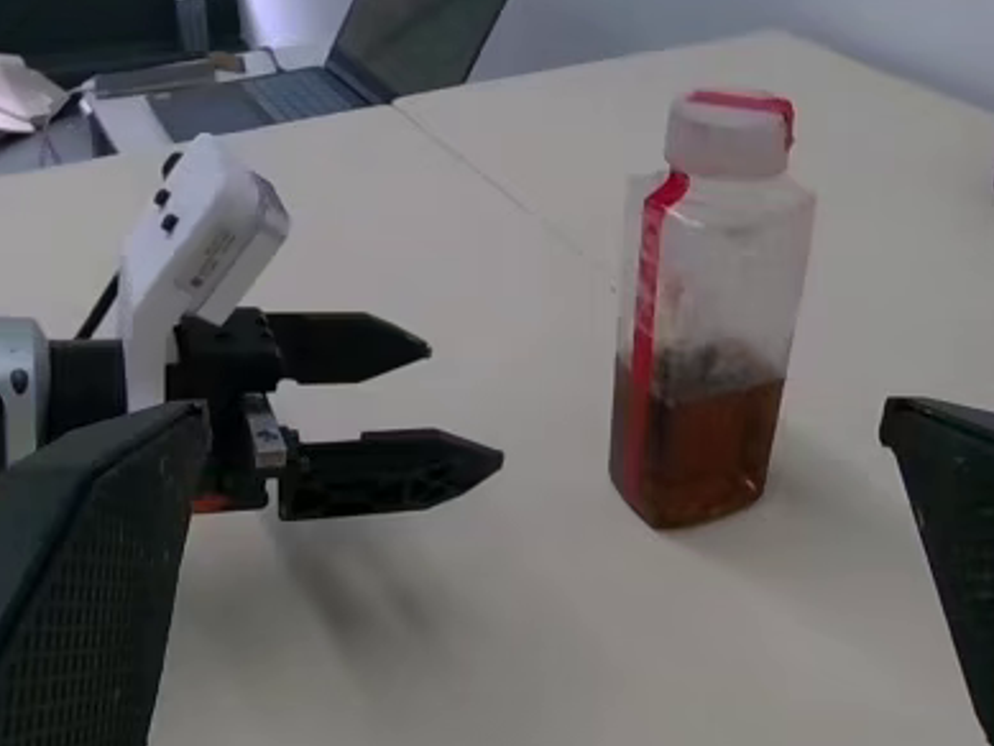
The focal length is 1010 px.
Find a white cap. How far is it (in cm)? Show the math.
Location: (734, 134)
Endpoints: (668, 130), (793, 137)
Span in the image = sqrt((793 - 668)**2 + (137 - 130)**2) = 125 px
True span ~ 3.7 cm
Depth = focal length * true span / span in the image = 1010 * 3.7 / 125 = 29.9 cm
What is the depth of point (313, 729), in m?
0.313
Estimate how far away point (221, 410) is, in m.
0.298
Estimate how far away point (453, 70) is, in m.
0.934
